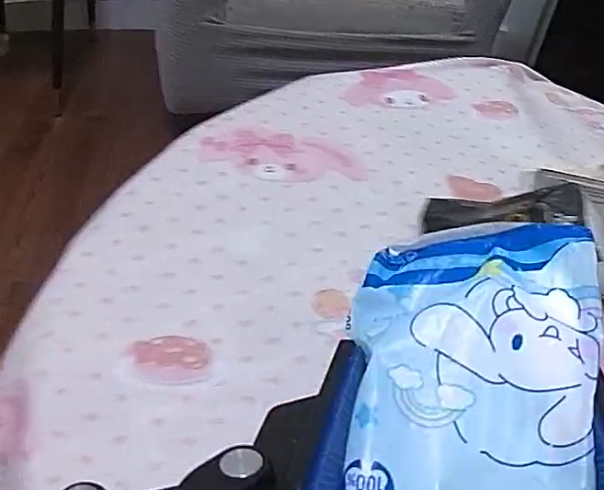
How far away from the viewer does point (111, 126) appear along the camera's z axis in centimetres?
118.9

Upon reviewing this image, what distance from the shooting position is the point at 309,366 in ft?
0.649

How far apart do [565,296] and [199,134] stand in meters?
0.225

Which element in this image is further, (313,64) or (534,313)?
(313,64)

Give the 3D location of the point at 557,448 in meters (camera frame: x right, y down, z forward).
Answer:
(0.043, 0.037, 0.088)

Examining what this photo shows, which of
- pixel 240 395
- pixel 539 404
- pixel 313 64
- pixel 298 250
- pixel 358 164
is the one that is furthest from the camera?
pixel 313 64

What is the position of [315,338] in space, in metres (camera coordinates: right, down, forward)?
(0.004, 0.034, 0.206)

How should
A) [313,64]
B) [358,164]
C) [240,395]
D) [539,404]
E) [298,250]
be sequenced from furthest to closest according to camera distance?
[313,64]
[358,164]
[298,250]
[240,395]
[539,404]

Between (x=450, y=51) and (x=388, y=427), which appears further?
(x=450, y=51)

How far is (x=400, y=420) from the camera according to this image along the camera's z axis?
0.097 m

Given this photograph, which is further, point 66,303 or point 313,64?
point 313,64

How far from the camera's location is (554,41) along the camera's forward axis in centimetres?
139.0

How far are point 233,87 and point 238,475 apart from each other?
40.10 inches

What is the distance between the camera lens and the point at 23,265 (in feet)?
2.916

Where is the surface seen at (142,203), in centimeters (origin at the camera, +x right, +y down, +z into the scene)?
(-7.3, -1.7, 24.9)

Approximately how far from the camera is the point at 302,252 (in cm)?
23.8

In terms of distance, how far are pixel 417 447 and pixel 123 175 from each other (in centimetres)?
106.6

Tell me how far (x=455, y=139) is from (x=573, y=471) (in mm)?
257

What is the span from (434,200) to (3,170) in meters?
1.071

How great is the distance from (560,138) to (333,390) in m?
0.299

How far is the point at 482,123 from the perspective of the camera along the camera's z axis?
32.8 centimetres

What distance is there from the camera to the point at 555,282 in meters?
0.105

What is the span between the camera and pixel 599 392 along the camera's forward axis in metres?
0.091
